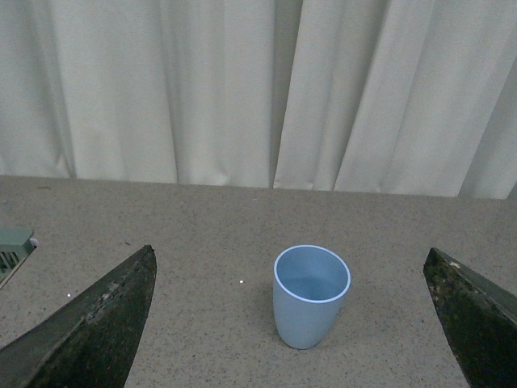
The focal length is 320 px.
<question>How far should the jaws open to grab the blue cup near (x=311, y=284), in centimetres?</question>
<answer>Approx. 7.0 centimetres</answer>
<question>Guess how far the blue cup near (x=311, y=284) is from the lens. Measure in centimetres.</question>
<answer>Approx. 39.1 centimetres</answer>
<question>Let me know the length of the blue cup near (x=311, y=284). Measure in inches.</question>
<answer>Approx. 4.4 inches</answer>
